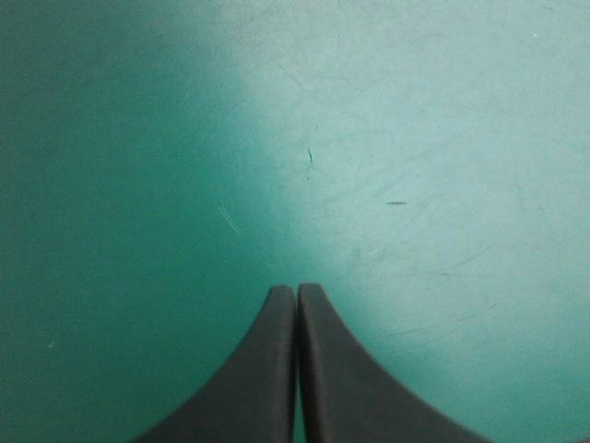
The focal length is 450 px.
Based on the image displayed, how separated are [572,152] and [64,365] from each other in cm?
27.0

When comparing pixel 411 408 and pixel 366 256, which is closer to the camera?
pixel 411 408

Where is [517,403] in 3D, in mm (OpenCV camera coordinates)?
(100, 91, 205)

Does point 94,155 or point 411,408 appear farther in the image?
point 94,155

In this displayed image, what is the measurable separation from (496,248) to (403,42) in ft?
0.39

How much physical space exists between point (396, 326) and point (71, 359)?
15.9 centimetres

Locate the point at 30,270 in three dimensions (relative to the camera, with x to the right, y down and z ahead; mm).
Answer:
(-134, 37, 237)

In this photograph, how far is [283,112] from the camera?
0.806ft

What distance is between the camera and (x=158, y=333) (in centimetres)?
22.5

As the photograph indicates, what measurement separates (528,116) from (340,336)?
0.19 metres

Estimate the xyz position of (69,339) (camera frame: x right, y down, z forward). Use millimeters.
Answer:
(-110, 70, 228)

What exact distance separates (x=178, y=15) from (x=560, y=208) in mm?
228

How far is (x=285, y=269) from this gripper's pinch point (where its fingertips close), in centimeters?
10.6

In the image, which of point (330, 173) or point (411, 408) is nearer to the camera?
point (411, 408)

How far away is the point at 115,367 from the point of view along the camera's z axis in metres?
0.22

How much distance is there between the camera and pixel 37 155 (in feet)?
0.83

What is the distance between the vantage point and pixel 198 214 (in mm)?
236

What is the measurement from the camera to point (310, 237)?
22.9 cm

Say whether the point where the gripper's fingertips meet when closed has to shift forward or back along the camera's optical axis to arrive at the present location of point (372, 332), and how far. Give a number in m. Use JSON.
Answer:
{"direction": "forward", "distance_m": 0.096}

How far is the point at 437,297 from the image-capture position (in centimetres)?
21.8

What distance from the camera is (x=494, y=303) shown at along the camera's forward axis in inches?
8.46

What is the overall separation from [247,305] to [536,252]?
141 mm

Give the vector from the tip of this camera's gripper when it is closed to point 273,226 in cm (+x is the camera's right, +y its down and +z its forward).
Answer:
(-1.1, -1.7, 11.2)

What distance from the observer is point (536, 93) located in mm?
236

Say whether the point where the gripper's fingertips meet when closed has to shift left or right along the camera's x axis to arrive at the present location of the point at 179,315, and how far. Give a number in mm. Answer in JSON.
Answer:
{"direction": "left", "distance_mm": 57}
